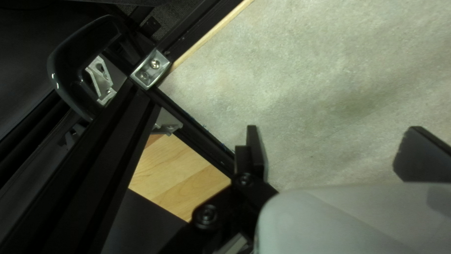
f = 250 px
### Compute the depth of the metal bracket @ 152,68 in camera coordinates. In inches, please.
9.1 inches

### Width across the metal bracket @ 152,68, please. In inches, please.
0.8 inches

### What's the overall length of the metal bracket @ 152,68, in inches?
1.3 inches

